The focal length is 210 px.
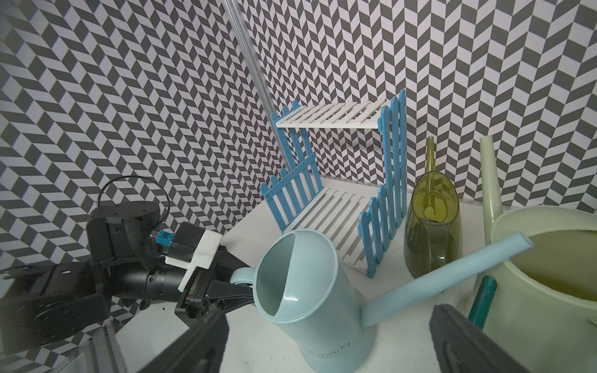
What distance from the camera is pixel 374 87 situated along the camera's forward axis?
52.1 centimetres

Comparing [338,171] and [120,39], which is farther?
[338,171]

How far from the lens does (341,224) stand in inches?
22.85

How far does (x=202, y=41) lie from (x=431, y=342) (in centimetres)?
87.3

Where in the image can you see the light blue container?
[316,290]

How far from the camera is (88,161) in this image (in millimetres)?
496

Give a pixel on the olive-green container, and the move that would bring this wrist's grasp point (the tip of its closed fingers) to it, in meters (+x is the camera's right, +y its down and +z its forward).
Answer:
[429,226], offset (0.190, -0.001, 0.245)

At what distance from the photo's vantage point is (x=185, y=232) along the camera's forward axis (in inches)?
10.40

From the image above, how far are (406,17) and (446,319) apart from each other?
51.3 centimetres

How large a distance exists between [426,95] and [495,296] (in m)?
0.394

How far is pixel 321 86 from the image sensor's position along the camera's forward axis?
2.001 feet

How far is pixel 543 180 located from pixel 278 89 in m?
0.712

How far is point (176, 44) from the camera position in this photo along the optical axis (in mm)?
575

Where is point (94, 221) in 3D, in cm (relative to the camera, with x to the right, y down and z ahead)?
(-25.5, 3.1, 24.7)

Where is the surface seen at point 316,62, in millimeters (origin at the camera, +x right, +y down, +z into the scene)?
(22, -335, 577)

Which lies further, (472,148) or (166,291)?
(472,148)

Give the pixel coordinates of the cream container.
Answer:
[543, 275]

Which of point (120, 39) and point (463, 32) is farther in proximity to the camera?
point (120, 39)

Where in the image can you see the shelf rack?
(332, 112)

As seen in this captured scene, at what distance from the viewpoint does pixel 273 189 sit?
21.96 inches

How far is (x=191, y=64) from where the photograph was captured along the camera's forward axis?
2.008 feet
